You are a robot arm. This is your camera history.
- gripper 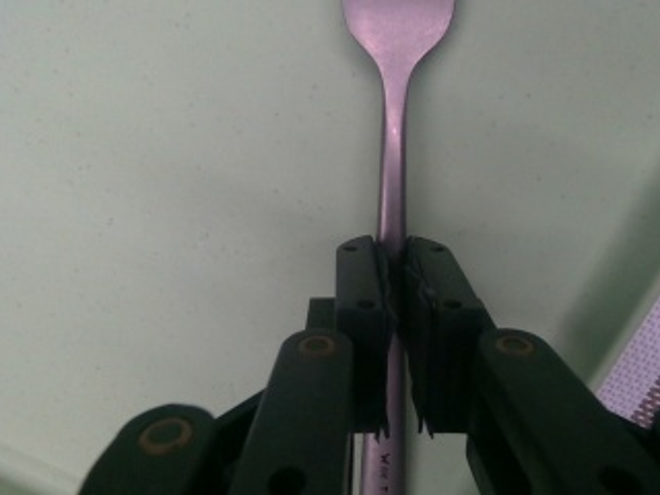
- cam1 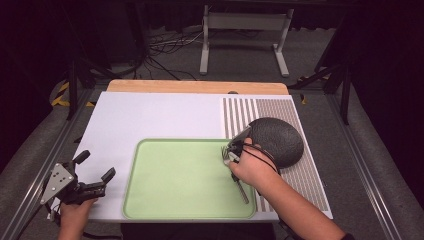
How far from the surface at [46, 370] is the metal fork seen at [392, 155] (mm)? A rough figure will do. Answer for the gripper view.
125
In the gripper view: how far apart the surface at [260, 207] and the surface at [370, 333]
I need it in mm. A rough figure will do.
54
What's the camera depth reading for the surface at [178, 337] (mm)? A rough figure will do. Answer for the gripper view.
130
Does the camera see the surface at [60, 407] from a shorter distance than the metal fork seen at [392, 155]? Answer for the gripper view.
no
